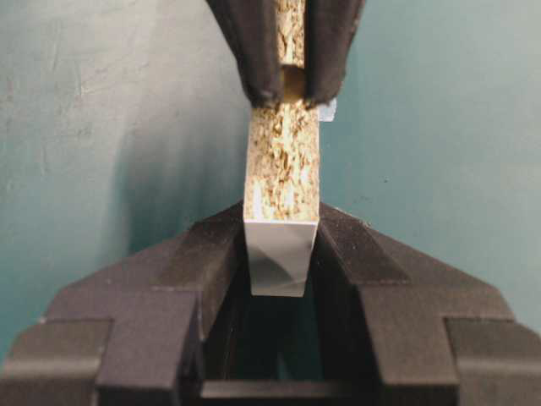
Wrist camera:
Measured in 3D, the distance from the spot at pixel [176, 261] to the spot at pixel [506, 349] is 5.6 centimetres.
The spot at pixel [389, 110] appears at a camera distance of 17.6 centimetres.
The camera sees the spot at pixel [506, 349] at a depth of 6.8 centimetres.
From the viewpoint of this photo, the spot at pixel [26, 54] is 18.6 centimetres away.
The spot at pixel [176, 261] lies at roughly 9.7 centimetres from the camera.
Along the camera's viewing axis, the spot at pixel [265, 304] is 14.9 centimetres out.
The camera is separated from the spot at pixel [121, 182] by 16.5 centimetres.
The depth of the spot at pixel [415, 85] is 18.1 centimetres.
